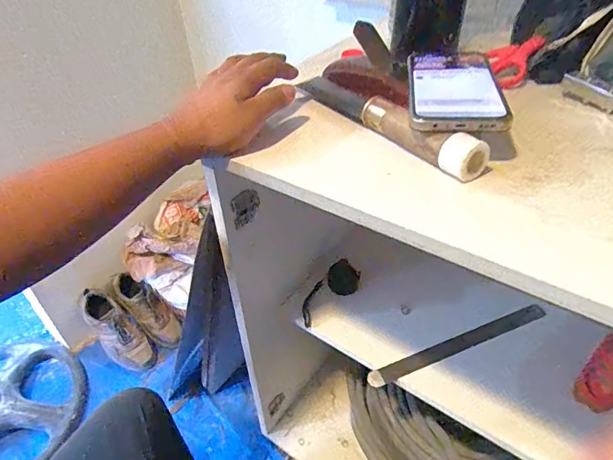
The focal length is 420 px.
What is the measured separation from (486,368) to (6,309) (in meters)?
1.489

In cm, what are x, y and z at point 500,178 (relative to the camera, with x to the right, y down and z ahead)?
(16.2, -4.3, 36.8)

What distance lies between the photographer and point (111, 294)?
1236 mm

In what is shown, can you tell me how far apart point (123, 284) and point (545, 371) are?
108.8 centimetres

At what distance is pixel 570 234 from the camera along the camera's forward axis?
1.030ft

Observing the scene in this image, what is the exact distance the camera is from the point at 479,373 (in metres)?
0.698

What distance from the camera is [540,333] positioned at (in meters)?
0.728

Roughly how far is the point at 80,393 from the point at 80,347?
13.5 cm

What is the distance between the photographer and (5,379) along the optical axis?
3.884ft

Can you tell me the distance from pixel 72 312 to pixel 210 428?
0.532 meters

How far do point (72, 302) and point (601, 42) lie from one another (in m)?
1.298

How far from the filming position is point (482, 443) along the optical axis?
79.8 cm

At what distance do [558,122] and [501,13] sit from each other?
0.233 meters

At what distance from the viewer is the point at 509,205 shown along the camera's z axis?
13.42 inches

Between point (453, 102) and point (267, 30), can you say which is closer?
point (453, 102)

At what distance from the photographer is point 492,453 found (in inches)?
30.82

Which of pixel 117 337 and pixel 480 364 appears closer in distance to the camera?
pixel 480 364

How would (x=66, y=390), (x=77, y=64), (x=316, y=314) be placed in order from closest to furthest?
(x=77, y=64)
(x=316, y=314)
(x=66, y=390)

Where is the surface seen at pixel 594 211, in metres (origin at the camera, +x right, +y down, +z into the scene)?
(0.214, -0.014, 0.331)

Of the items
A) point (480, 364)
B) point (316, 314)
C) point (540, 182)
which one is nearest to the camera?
point (540, 182)

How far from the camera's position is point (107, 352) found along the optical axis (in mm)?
1210

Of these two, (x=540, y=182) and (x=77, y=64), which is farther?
(x=77, y=64)

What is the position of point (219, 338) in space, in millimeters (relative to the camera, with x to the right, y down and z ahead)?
(-261, 324, 1241)
